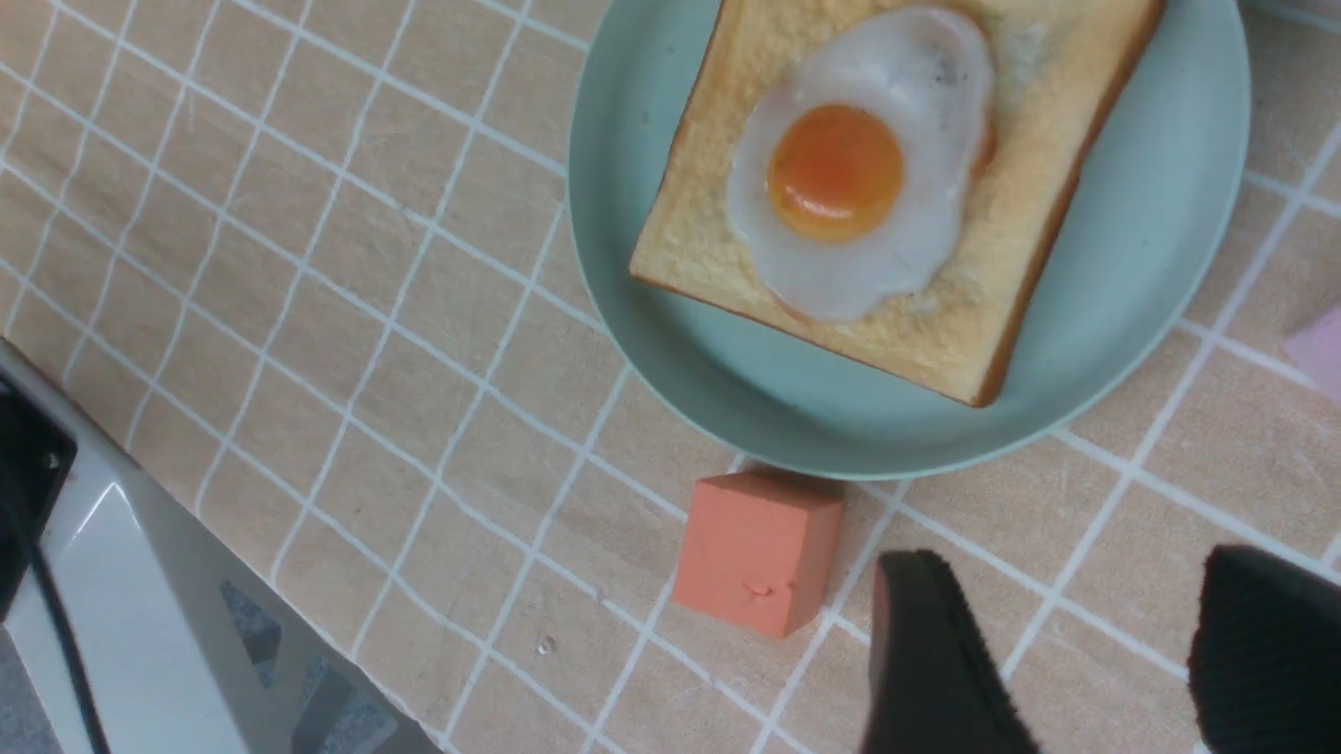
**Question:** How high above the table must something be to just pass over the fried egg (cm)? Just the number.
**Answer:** 2.7

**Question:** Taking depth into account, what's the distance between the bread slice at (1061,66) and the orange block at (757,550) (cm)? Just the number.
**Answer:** 14.8

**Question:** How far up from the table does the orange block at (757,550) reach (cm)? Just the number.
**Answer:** 3.5

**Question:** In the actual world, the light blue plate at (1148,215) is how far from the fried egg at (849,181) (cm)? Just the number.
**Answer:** 7.7

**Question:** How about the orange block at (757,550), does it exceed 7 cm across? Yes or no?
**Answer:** No.

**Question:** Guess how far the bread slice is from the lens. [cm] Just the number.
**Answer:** 24.3

